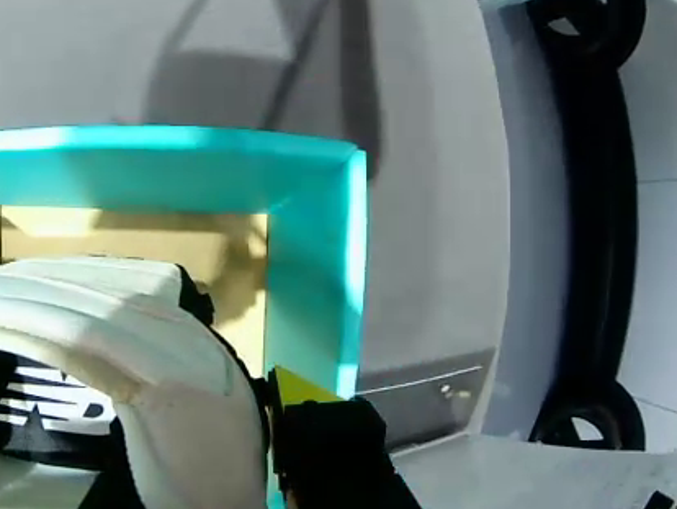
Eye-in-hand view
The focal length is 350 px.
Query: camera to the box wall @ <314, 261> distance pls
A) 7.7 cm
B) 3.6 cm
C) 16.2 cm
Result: C)
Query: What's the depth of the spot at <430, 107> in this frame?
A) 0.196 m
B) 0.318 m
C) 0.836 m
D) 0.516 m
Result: B)
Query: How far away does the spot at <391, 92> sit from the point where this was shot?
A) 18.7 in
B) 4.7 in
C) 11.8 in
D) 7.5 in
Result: C)
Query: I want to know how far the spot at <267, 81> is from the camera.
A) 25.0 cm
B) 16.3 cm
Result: A)
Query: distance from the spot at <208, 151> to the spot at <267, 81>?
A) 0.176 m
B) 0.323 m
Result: A)
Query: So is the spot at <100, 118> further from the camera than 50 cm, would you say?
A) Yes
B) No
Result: B)
